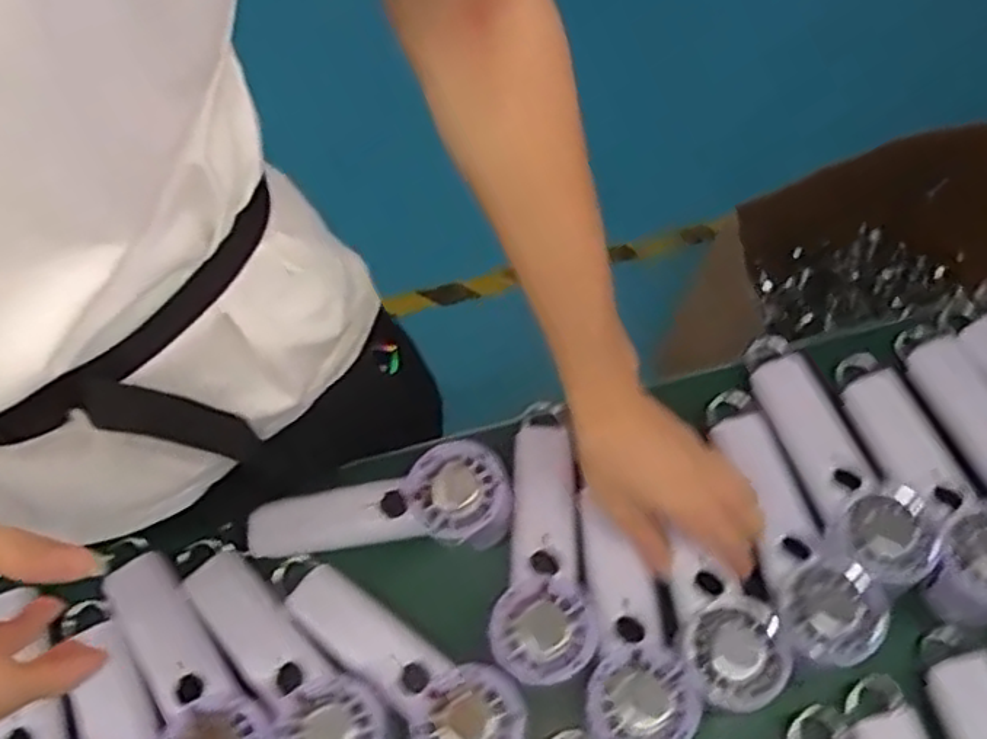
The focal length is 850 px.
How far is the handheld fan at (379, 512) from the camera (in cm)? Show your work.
Edges: (248, 517), (513, 503)
Physical size ≈ 17.9 cm
Size in the image = √((513 - 248)² + (517 - 503)²) = 265 px
Distance = focal length · physical size / size in the image = 850 · 17.9 / 265 = 57.4 cm
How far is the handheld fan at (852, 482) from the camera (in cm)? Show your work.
Edges: (744, 357), (924, 578)
Physical size ≈ 19.8 cm
Size in the image = √((924 - 744)² + (578 - 357)²) = 285 px
Distance = focal length · physical size / size in the image = 850 · 19.8 / 285 = 59.1 cm
